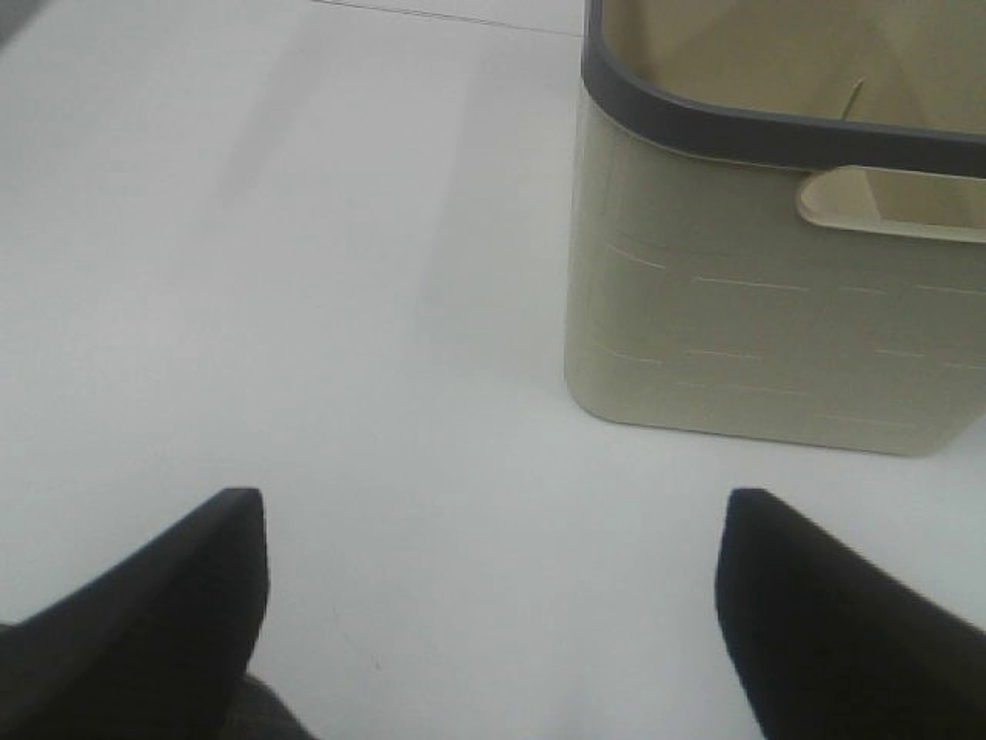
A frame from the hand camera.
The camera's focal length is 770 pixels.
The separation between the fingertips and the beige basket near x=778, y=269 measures 227 mm.
